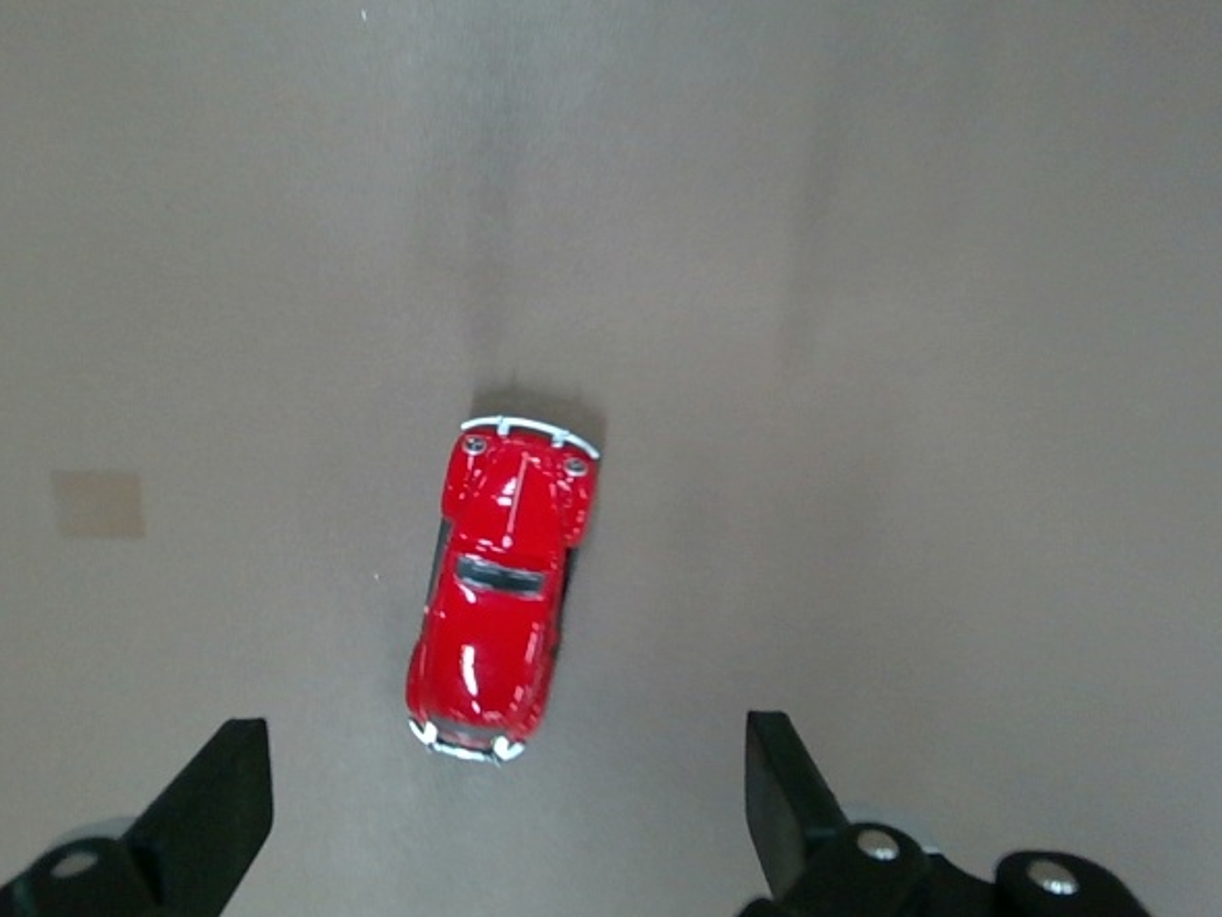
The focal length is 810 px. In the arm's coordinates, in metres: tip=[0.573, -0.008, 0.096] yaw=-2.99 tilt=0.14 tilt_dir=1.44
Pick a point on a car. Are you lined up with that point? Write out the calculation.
Car: at (501, 591)
Going straight down, the gripper lands at: (537, 582)
Gap right in the image ~ -0.010 m
Gap up in the image ~ -0.002 m
Image right, in the arm's axes = (cos(yaw), sin(yaw)) = (cos(-2.99), sin(-2.99)) = (-0.989, -0.151)
Image up, in the arm's axes = (-sin(yaw), cos(yaw)) = (0.151, -0.989)
Move = gap right * image right + gap up * image up = -0.010 * (-0.989, -0.151) + (-0.002) * (0.151, -0.989) = (0.010, 0.003) m
Target = tip + move = (0.573, -0.008) + (0.010, 0.003) = (0.583, -0.005) m
Length of the move = sqrt(0.010**2 + 0.003**2) = 0.010 m
Lined up (within 0.02 m)? 0.010 < 0.02, so yes
